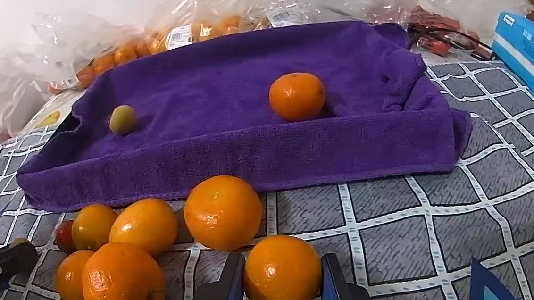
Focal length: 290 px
### The orange at (x=223, y=207) — how wide is it in reality?
39 millimetres

### Compute the depth of the purple towel at (x=199, y=101) in camera coordinates.
258 millimetres

